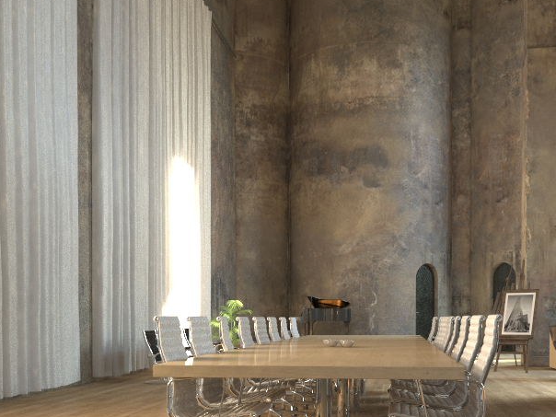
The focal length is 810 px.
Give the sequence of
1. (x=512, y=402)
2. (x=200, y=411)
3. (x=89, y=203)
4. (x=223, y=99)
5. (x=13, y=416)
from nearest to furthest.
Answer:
1. (x=200, y=411)
2. (x=13, y=416)
3. (x=512, y=402)
4. (x=89, y=203)
5. (x=223, y=99)

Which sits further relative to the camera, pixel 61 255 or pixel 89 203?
pixel 89 203

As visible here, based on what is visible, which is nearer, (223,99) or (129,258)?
(129,258)

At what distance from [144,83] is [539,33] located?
8.14 meters

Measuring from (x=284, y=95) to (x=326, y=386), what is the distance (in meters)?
21.9

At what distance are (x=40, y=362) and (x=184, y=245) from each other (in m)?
7.58

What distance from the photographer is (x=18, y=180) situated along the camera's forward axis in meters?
10.1

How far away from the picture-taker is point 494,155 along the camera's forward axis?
79.9ft

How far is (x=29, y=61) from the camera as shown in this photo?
10633 mm

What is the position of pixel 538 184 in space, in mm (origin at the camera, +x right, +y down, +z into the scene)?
(5312, -458, 16881)

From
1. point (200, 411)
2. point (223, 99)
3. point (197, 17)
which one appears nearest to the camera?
point (200, 411)

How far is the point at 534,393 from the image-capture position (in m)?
10.5

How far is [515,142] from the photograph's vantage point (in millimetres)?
23881

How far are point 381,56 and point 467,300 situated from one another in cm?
771

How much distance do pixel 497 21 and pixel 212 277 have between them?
11.4 m

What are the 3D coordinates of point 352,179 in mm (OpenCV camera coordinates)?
(2150, -822, 24015)

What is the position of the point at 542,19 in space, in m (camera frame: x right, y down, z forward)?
(5.38, -3.77, 17.41)

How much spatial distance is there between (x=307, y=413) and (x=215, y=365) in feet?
14.5

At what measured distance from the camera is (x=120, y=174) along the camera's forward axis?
13.7m

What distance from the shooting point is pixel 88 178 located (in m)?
12.9

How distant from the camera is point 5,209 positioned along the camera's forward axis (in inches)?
381

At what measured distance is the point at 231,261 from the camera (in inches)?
935

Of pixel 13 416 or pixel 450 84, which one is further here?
pixel 450 84
